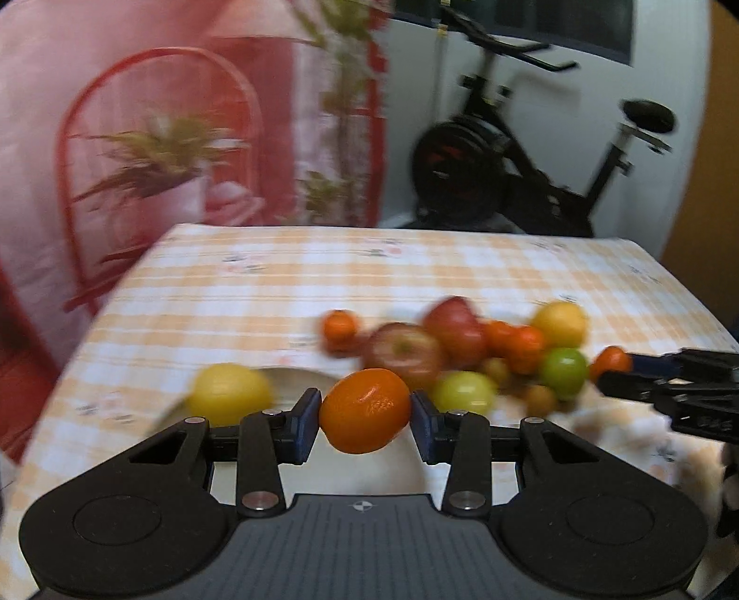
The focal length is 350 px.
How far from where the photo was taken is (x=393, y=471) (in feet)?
0.684

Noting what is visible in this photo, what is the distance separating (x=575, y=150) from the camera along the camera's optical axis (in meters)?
1.188

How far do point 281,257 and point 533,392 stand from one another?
33.3 centimetres

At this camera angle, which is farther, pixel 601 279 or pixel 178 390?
pixel 601 279

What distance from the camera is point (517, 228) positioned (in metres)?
1.426

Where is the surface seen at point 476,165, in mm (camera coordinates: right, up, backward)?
(420, 530, -1271)

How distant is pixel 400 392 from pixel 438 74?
1.773 meters

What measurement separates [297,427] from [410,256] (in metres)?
0.370

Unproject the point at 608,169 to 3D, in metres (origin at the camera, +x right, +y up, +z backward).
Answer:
(0.808, 0.451, -0.927)

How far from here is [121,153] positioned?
0.405 metres

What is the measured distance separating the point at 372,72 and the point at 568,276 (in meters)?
0.771

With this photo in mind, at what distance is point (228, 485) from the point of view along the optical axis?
194 mm

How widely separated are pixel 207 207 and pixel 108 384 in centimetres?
43.1

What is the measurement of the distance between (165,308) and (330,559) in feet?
1.243

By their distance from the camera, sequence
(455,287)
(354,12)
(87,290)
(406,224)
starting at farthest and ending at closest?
1. (406,224)
2. (354,12)
3. (87,290)
4. (455,287)

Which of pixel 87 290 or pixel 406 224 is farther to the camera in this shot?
pixel 406 224

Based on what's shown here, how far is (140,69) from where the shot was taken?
14.21 inches

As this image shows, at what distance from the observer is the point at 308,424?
0.381 ft

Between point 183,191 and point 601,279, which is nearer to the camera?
point 601,279

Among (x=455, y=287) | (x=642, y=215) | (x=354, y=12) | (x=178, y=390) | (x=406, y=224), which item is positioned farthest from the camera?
(x=406, y=224)

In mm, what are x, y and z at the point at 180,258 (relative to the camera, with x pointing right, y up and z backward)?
(-260, 59, -434)

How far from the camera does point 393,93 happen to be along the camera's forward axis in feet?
4.388

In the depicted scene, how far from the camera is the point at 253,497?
0.194 ft
